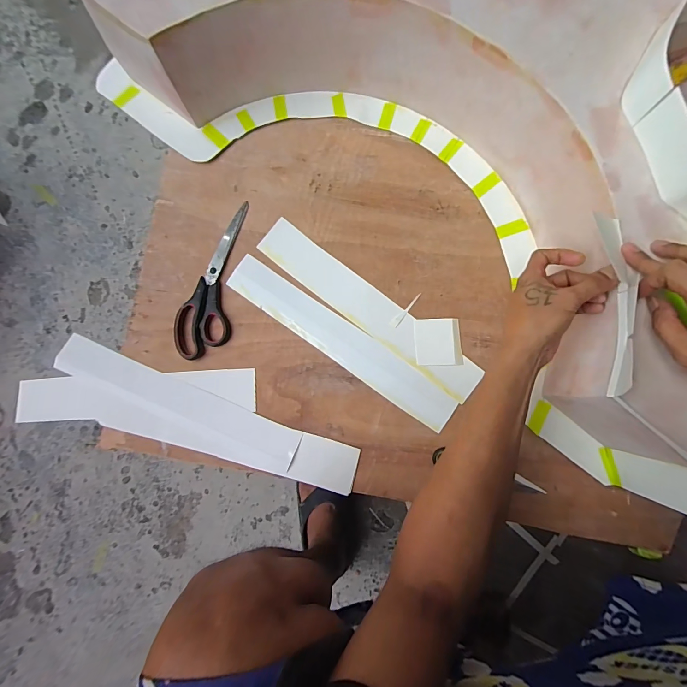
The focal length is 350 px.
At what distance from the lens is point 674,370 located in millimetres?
329

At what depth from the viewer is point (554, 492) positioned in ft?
1.49

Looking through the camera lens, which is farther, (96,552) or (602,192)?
(96,552)

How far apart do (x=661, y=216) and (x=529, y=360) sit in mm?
204

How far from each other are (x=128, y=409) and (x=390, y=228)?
459 mm

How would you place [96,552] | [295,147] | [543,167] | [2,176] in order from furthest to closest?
[2,176]
[96,552]
[295,147]
[543,167]

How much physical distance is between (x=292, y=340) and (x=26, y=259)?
0.71m

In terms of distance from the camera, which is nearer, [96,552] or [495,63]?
[495,63]

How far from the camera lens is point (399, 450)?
1.517 feet

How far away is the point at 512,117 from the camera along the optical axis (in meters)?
0.42

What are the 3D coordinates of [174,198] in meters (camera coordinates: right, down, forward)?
(-0.252, -0.216, 0.517)

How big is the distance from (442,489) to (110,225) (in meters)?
0.87

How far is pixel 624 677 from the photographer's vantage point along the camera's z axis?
34.2cm

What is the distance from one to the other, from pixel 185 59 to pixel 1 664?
113.4 cm

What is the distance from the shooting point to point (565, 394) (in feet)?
1.35

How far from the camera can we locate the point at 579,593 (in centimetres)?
66.0

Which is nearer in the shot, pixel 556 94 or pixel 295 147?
pixel 556 94

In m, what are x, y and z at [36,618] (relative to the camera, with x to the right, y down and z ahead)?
(-0.617, 0.554, 0.697)

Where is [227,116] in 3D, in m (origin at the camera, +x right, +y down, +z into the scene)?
(-0.174, -0.339, 0.519)

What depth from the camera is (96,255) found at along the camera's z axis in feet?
2.55

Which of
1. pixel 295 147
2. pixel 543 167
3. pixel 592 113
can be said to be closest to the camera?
pixel 592 113

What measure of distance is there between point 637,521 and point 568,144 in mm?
473

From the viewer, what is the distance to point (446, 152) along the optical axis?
0.50 meters
